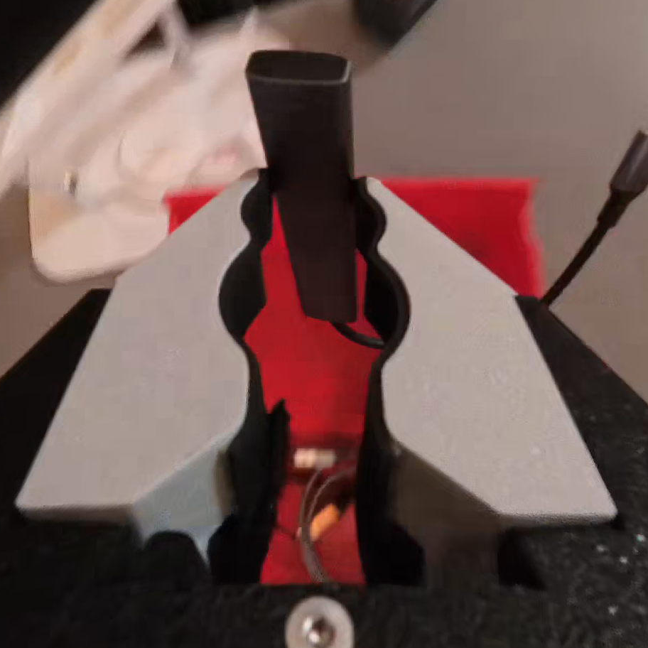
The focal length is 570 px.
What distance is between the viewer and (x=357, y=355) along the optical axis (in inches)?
16.23

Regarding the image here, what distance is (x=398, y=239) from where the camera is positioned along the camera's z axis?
0.352 feet

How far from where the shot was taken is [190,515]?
72 millimetres

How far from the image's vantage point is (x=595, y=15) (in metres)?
0.405

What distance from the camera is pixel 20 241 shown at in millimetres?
452

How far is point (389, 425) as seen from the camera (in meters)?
0.076

